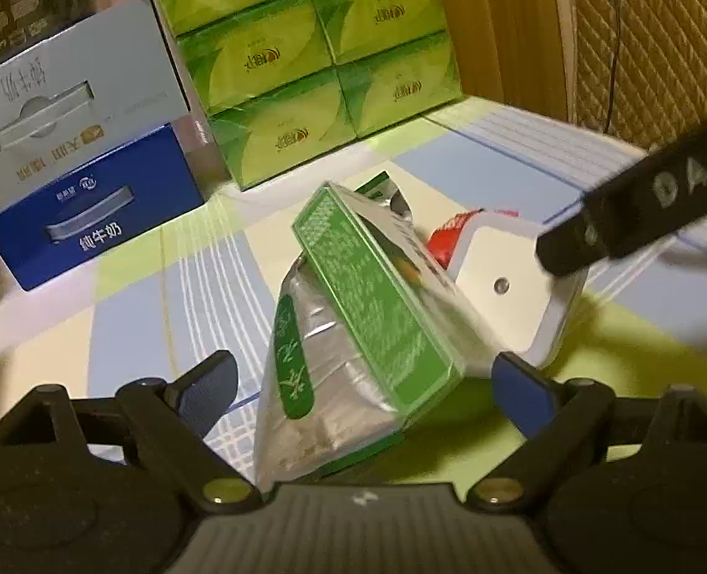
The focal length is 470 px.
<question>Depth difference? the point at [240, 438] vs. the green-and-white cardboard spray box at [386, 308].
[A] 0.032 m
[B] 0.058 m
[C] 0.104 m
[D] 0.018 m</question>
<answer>[B] 0.058 m</answer>
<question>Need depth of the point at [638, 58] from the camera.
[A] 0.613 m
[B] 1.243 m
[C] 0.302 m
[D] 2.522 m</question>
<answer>[A] 0.613 m</answer>
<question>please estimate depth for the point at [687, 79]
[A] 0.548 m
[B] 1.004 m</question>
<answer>[A] 0.548 m</answer>
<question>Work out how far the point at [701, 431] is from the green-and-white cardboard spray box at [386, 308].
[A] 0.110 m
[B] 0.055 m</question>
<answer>[A] 0.110 m</answer>
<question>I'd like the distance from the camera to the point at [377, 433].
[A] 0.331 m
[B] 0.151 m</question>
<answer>[B] 0.151 m</answer>
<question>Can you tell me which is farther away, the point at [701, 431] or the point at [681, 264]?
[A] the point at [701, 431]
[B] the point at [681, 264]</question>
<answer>[B] the point at [681, 264]</answer>
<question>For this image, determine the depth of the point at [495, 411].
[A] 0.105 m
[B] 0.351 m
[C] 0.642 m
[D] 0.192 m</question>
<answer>[D] 0.192 m</answer>
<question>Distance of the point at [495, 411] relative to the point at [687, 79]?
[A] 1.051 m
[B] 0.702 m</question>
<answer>[B] 0.702 m</answer>
